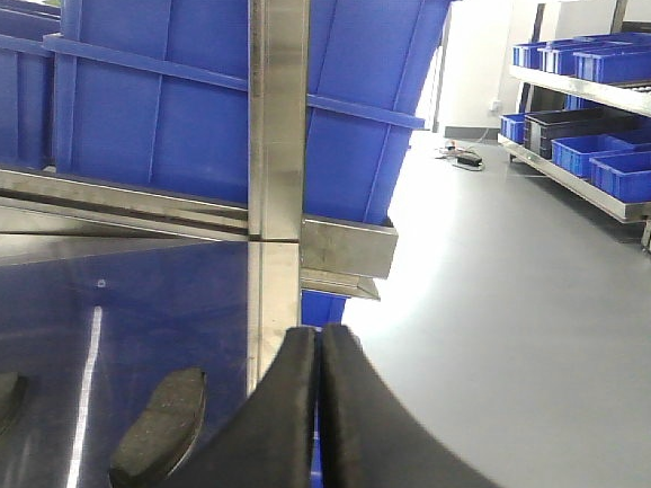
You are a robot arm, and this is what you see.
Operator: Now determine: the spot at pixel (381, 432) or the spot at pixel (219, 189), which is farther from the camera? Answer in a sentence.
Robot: That's the spot at pixel (219, 189).
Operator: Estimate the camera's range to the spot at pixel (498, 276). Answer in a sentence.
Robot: That's 112.8 inches.
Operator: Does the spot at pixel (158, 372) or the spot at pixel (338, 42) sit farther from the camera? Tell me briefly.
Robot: Probably the spot at pixel (338, 42).
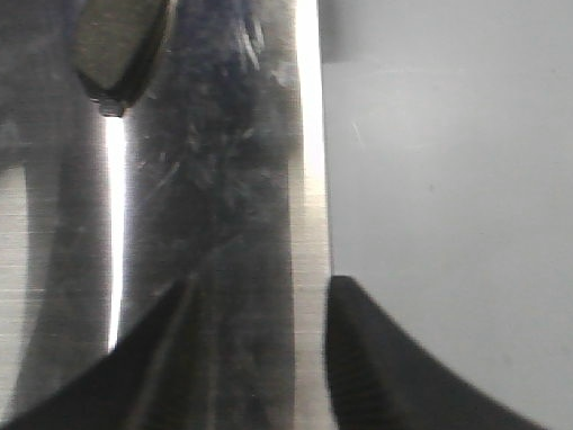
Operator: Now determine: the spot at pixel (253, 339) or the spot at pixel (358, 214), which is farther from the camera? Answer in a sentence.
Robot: That's the spot at pixel (358, 214).
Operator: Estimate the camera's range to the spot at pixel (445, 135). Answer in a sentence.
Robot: That's 38.8 inches.
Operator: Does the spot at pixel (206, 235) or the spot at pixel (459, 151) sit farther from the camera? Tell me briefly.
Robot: Probably the spot at pixel (459, 151).
